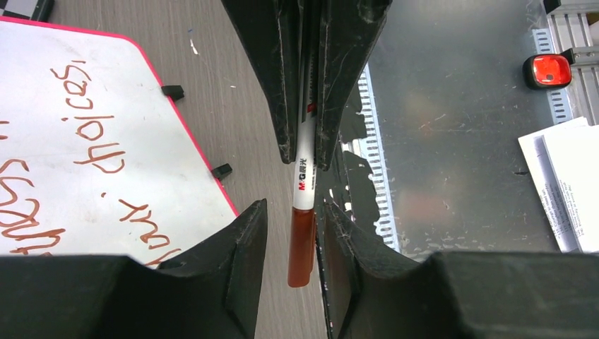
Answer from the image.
Tell me whether point (x=30, y=170) is closer to the camera than point (x=92, y=42). Answer: Yes
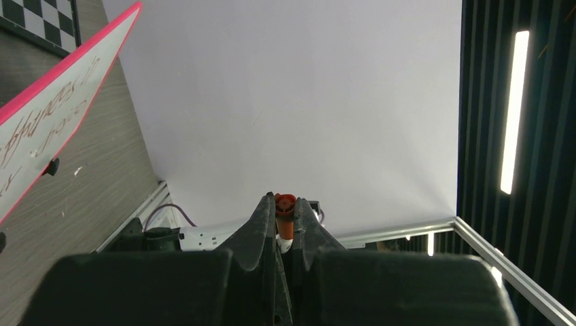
Tell me whether point (x=182, y=180) is closer to the camera than point (x=471, y=149). Answer: Yes
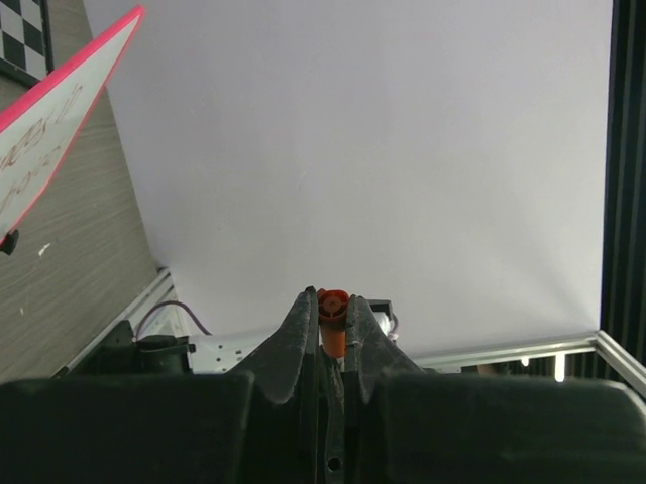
Tell me whether point (x=263, y=193) is closer to the camera than point (x=628, y=59). Answer: Yes
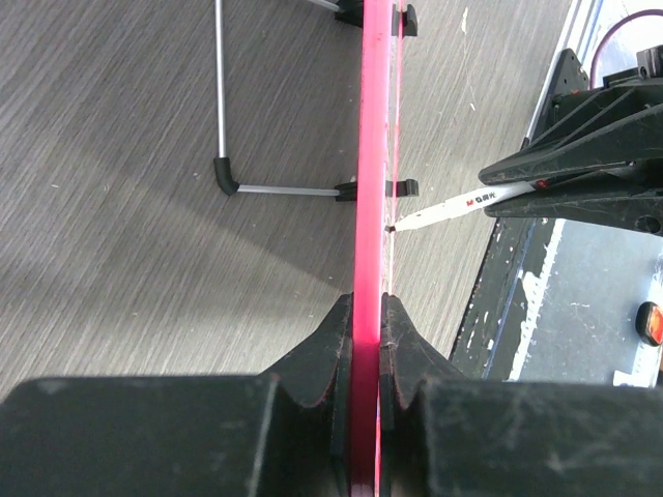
Tell me whether point (x=638, y=323) is closer to the camera than point (x=499, y=112). Answer: No
